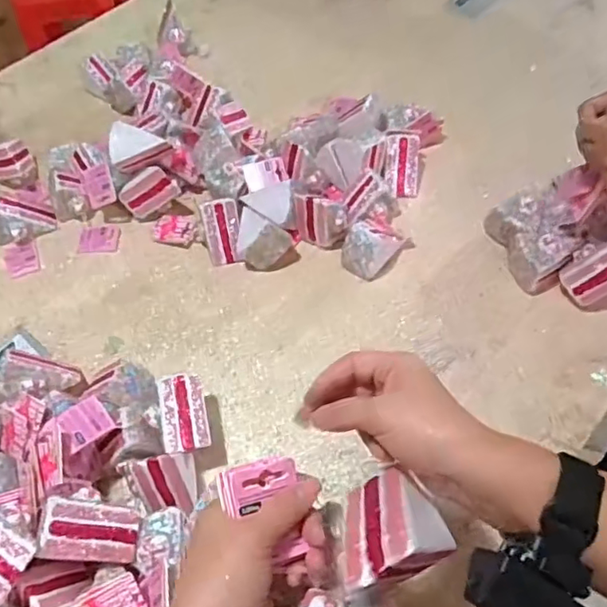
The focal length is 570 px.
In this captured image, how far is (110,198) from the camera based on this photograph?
822 mm

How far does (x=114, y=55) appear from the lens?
100.7 centimetres

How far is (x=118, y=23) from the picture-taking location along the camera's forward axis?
1134 millimetres

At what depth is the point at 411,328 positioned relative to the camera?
0.723 metres

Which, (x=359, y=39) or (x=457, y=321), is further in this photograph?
(x=359, y=39)

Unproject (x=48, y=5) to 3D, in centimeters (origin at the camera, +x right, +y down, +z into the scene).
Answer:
(-82.9, -97.2, 184.0)

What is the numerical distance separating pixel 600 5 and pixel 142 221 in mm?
994

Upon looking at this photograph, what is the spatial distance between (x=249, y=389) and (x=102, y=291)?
26.4 centimetres

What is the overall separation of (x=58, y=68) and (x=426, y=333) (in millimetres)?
860

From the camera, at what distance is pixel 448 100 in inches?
37.81

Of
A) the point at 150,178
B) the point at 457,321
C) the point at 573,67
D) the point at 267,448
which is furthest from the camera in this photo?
the point at 573,67

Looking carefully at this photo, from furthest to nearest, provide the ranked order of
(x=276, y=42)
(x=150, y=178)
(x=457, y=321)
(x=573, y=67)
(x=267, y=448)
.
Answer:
1. (x=276, y=42)
2. (x=573, y=67)
3. (x=150, y=178)
4. (x=457, y=321)
5. (x=267, y=448)

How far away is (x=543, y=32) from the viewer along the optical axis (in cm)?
104.1

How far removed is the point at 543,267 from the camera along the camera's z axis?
704mm

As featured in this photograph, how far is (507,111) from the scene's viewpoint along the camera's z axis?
3.128 feet

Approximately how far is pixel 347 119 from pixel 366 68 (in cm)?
21.9

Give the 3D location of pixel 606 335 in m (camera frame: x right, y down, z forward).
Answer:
(0.375, 0.040, 0.701)

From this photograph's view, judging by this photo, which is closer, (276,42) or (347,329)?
(347,329)

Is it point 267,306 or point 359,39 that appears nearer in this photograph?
point 267,306

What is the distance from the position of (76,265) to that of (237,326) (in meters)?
0.264

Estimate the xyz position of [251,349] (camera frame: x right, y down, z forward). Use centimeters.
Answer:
(-6.7, 5.9, 72.8)

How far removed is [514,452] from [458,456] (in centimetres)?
3.2

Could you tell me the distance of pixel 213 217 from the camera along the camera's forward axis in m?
0.789
